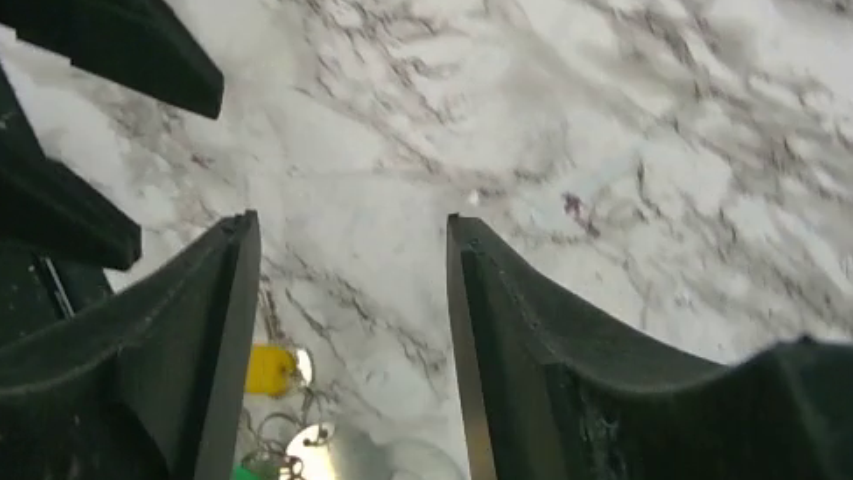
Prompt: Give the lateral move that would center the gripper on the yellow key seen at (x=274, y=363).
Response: 4.4 centimetres to the left

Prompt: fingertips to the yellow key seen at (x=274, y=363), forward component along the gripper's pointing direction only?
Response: around 4.6 centimetres

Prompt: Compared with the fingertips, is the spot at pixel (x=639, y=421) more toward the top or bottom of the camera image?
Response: bottom

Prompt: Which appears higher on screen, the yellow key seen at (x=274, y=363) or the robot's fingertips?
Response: the robot's fingertips

